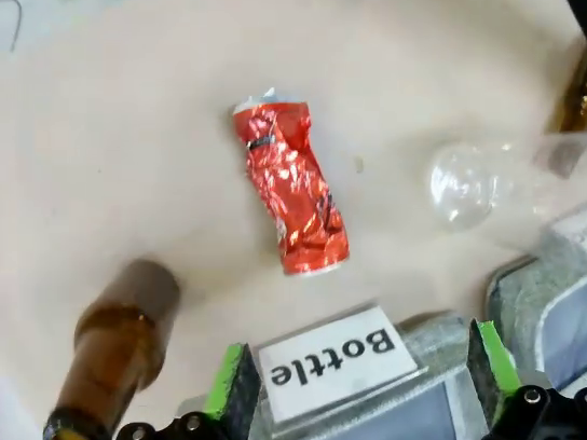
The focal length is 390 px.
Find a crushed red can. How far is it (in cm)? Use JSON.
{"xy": [294, 186], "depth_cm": 26.4}
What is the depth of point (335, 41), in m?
0.292
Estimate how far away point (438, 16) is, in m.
0.313
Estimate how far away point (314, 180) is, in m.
0.268
